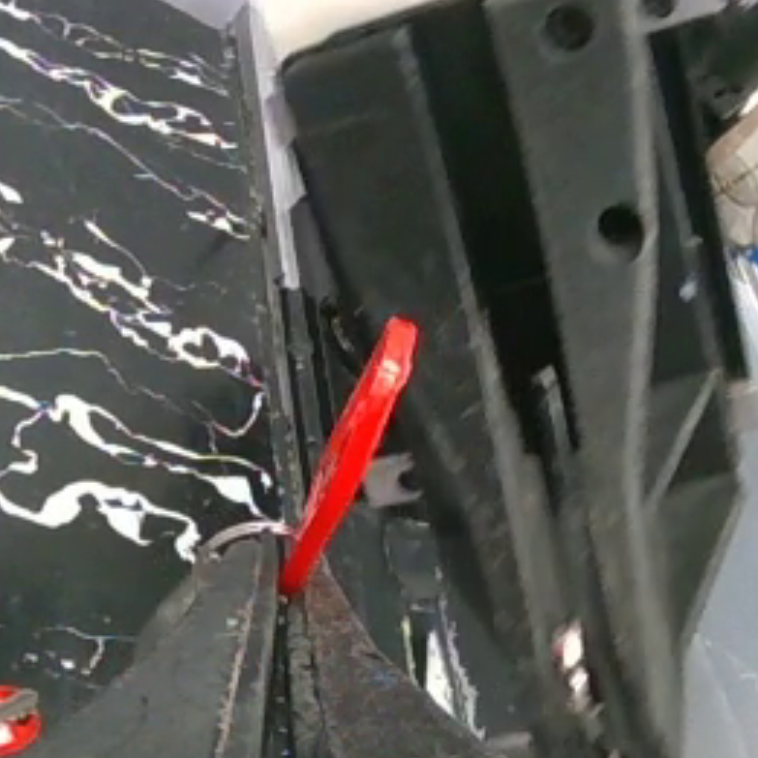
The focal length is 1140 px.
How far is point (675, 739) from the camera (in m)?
0.158
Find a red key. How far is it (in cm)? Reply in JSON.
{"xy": [355, 439], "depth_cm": 11.1}
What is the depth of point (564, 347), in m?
0.174
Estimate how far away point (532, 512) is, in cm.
17.0
